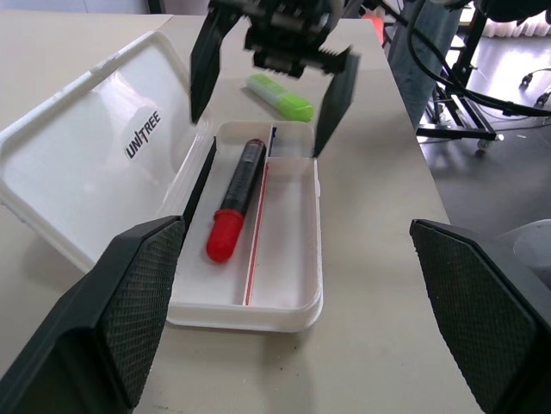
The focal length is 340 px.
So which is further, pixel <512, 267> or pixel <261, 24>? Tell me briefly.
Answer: Seen from the camera, of pixel <512, 267> and pixel <261, 24> the further one is pixel <261, 24>.
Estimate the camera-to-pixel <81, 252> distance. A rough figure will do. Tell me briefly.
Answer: The camera sees pixel <81, 252> at a depth of 14 centimeters.
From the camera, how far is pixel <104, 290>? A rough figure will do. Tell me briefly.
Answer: Pixel <104, 290> appears at a camera distance of 6 centimeters.
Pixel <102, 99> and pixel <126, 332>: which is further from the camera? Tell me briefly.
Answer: Between pixel <102, 99> and pixel <126, 332>, the one lying at greater depth is pixel <102, 99>.
